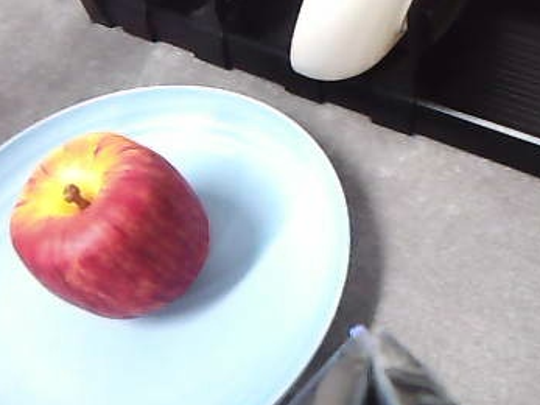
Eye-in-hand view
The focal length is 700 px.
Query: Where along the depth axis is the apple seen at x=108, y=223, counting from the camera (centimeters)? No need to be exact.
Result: 26 centimeters
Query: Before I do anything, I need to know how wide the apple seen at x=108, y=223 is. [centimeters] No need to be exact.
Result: 7 centimeters
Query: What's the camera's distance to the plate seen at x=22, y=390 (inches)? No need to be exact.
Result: 12 inches
